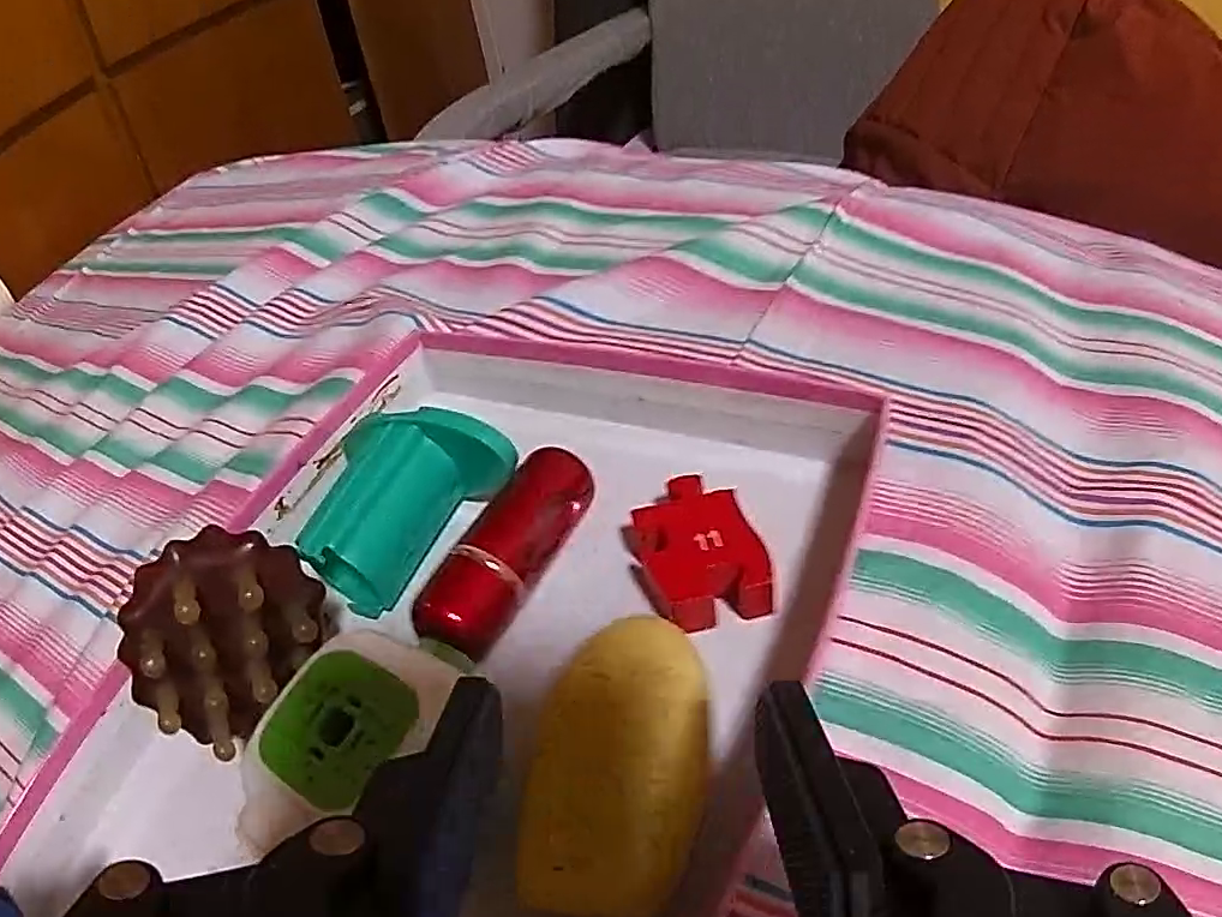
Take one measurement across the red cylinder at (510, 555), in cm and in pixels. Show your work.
True span ≈ 2.5 cm
Endpoints: (468, 526), (540, 575)
Span in the image = √((540 - 468)² + (575 - 526)²) = 87 px
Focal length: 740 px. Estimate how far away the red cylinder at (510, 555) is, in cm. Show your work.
Depth = focal length · true span / span in the image = 740 · 2.5 / 87 = 21.3 cm
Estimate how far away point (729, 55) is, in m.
0.81
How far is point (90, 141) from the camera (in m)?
0.64
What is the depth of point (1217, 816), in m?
0.13
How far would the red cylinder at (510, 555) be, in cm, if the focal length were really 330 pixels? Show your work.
Depth = focal length · true span / span in the image = 330 · 2.5 / 87 = 9.5 cm
